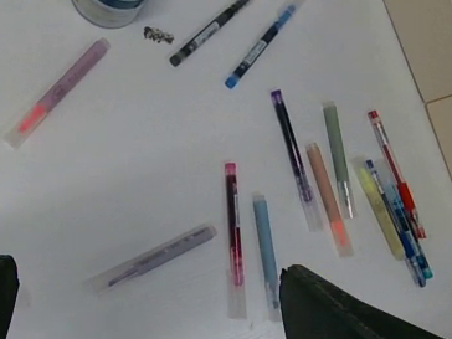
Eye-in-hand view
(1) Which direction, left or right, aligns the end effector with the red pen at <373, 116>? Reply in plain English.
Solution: Right!
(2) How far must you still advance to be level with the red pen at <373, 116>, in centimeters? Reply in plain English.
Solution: Estimated 32.5 centimeters.
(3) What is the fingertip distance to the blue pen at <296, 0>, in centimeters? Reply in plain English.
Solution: approx 43.2 centimeters
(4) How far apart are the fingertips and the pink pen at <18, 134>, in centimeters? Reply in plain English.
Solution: Something like 27.0 centimeters.
